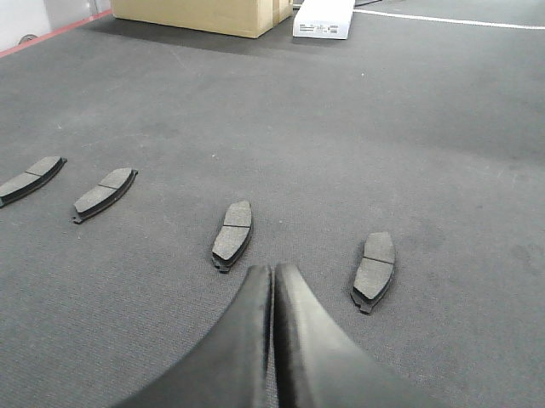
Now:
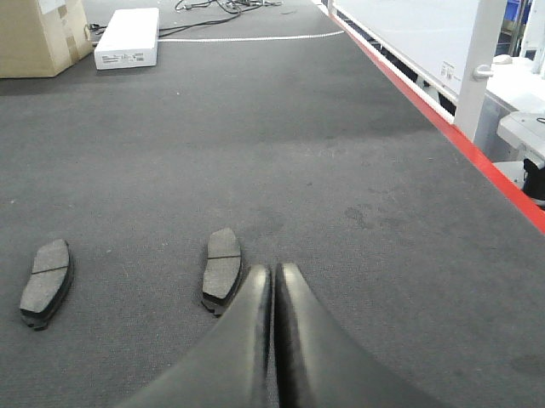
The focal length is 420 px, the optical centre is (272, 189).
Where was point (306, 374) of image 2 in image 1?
on the gripper
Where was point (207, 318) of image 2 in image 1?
[352, 310]
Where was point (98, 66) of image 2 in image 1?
[294, 33]
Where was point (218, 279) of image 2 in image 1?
[369, 279]
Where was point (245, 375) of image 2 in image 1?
on the gripper
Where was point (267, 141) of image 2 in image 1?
[444, 147]
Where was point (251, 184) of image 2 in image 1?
[417, 191]
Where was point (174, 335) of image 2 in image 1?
hidden
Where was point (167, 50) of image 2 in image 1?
[360, 23]
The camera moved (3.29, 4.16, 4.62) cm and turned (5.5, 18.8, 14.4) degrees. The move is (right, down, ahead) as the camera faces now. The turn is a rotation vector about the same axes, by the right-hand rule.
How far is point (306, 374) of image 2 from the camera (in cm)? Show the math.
Match in image 1: it moves with the camera, so can't triangulate
Depth by eye ≈ 7.2 cm
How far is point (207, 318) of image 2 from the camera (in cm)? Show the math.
Match in image 1: (352, 310)
Lens distortion: small
Without the rotation = (352, 310) rotated by (-5.5, -18.8, -14.4) degrees = (248, 345)
Shift in x = 248 − 207 = 41 px
Pixels from centre = 248 − 272 = -24 px
Depth = (focal length × move right − pixels from centre × move ahead) / shift = (420 × 3.29 − (-24) × 4.62) / 41 = (1381.8 − (-110.88)) / 41 = 1492.68 / 41 = 36.4 cm
